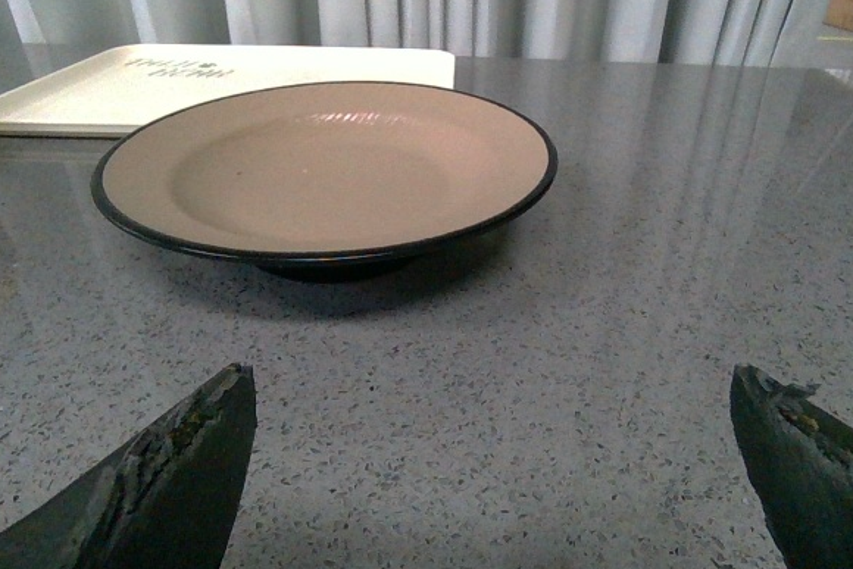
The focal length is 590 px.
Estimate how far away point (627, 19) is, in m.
0.674
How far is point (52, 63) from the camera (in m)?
0.657
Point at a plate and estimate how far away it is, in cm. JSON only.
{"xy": [333, 178], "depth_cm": 34.2}
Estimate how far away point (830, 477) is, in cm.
7.6
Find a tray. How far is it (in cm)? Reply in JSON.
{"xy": [124, 88], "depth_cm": 55.7}
